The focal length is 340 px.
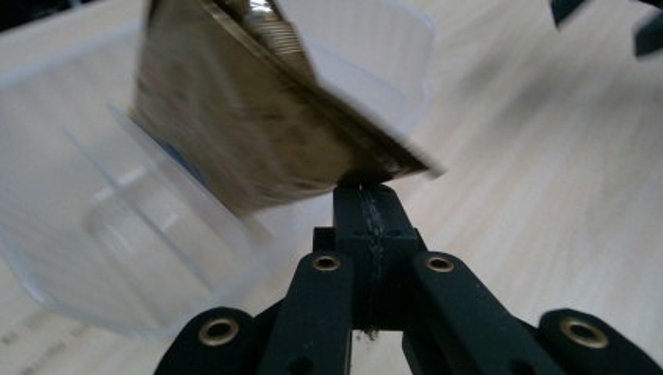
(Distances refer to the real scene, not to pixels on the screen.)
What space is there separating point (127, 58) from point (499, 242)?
28.7 centimetres

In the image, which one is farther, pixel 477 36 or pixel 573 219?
pixel 477 36

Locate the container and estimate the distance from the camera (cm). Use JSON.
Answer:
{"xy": [118, 252], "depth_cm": 21.3}

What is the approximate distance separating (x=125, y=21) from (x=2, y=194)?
0.757ft

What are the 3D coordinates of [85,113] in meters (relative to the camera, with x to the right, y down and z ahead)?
(-0.173, -0.052, 0.236)

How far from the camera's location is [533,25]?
39.1cm

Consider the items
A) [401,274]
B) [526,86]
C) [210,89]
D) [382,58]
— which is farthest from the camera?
[526,86]

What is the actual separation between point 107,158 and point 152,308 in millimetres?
123

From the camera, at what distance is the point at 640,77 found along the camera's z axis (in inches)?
13.39

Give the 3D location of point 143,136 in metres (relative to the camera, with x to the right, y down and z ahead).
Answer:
(-0.146, -0.040, 0.262)

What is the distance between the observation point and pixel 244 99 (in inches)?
4.19

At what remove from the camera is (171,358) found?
0.05 m

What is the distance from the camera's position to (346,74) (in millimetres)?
323

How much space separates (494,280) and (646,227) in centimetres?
12.7

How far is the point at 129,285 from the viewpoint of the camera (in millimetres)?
202

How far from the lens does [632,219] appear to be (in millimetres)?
243

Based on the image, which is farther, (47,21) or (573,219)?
(47,21)

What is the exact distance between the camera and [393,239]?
0.260 feet
